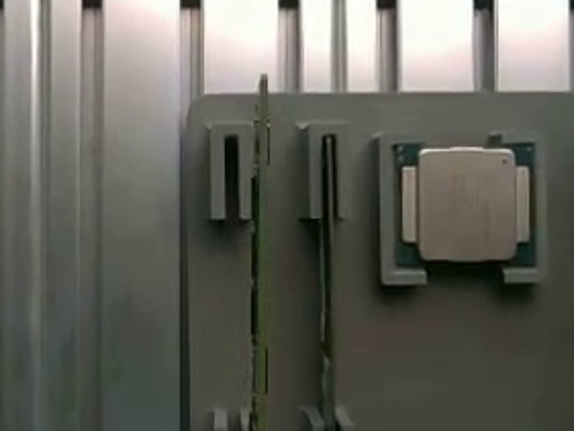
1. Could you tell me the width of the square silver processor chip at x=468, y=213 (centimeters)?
3.7
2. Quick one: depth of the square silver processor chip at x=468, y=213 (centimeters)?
30.3
